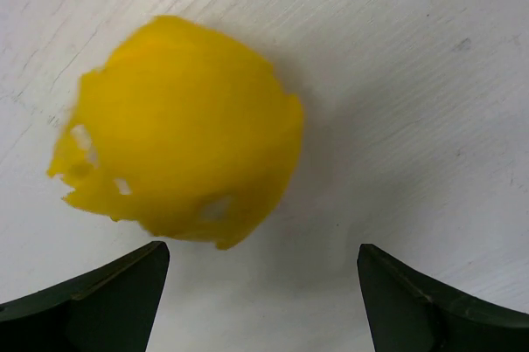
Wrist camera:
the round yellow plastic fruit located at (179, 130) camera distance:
123 mm
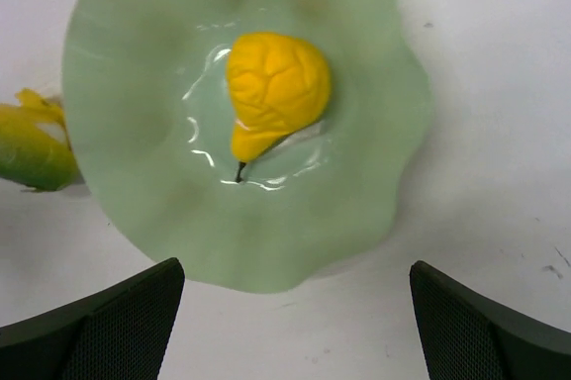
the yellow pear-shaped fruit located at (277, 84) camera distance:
209 mm
